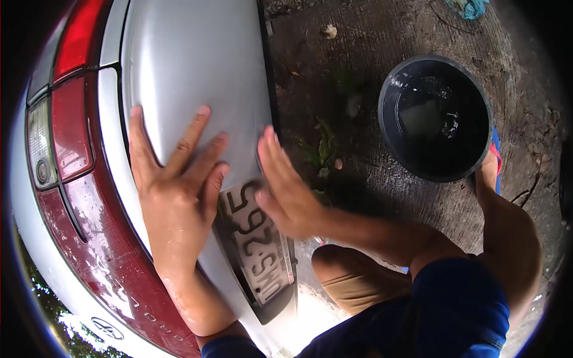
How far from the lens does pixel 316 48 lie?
57.8 cm

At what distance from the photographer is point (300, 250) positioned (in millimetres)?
1156

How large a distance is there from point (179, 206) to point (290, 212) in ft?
0.512

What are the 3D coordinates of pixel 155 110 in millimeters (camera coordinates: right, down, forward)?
(-177, -93, 175)

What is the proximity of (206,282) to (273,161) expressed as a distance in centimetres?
21.3

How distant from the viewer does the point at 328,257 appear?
60.0 centimetres

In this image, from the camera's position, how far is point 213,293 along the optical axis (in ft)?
0.767

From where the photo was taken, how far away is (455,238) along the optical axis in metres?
0.465

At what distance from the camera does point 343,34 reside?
0.481 m

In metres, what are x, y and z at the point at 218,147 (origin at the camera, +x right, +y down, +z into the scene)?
(-0.085, -0.040, 0.195)

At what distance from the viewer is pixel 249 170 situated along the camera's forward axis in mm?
265

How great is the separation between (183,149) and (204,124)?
37mm

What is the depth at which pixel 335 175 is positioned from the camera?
0.771 meters

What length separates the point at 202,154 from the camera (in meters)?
0.178

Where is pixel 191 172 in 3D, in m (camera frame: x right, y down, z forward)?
(-0.099, -0.009, 0.160)

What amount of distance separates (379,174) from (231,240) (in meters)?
0.557
